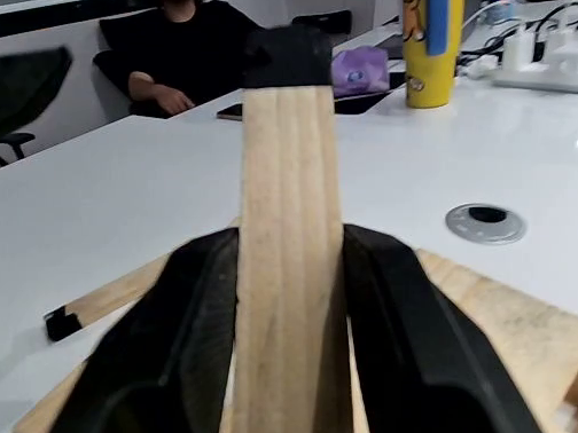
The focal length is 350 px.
- Which is farther away in this picture, point (x=282, y=267) or point (x=416, y=211)?
= point (x=416, y=211)
- Please give distance of the bar seen at (x=288, y=162) from point (x=282, y=69). I need it in inches. Just the number.
= 1.4
- Let me know the depth of the bar seen at (x=288, y=162). I need it in inches. Just the number.
= 4.0
- How far into the scene is point (x=282, y=69), counting from the camera? I need it in inches. Just the number.
= 4.6
- Let me know the depth of point (x=385, y=256). I need it in inches. Just the number.
= 2.9
- Point (x=452, y=149) is how far from the camera? I need it in inches. Just the number.
= 16.6
- How far does point (x=288, y=87) lie from the point of view of this shot? I need it in inches. Just the number.
= 4.5
- From the camera, how far is point (x=458, y=274)? I need it in inches. Just the number.
= 8.6
